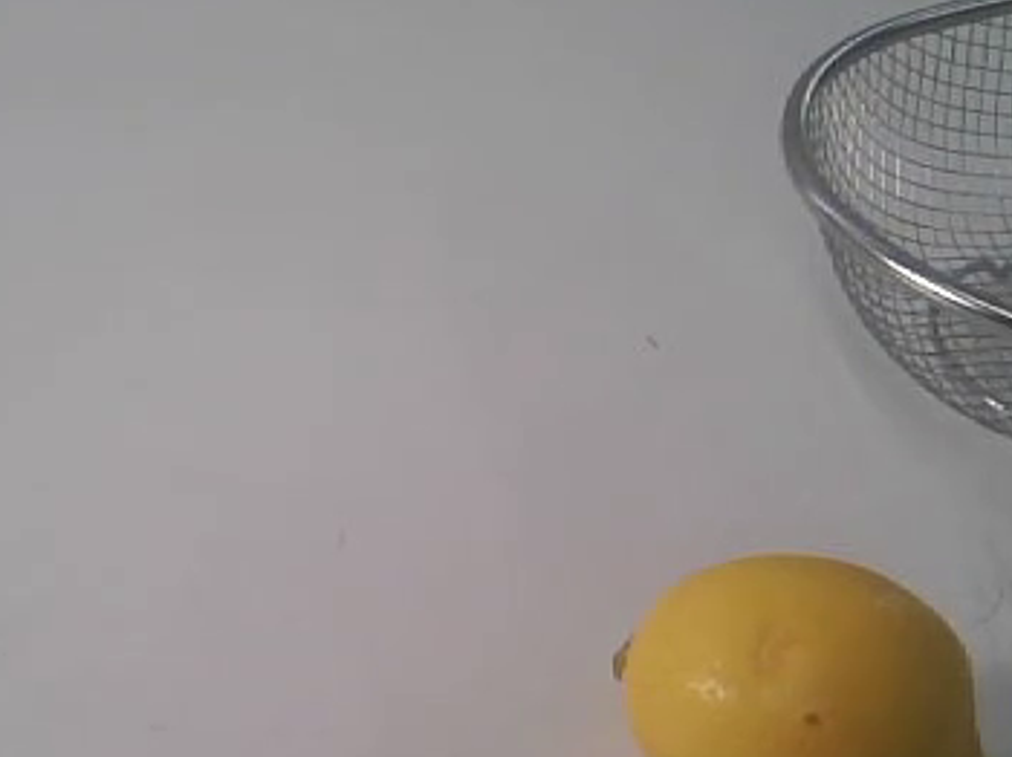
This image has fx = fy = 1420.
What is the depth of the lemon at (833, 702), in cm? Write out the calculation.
True size ~ 5.8 cm
Endpoints: (643, 750), (971, 668)
Size in the image = sqrt((971 - 643)**2 + (750 - 668)**2) = 338 px
Depth = focal length * true size / size in the image = 1420 * 5.8 / 338 = 24.4 cm
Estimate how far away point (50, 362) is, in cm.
40.1
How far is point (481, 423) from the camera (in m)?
0.38
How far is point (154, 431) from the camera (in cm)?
37.5
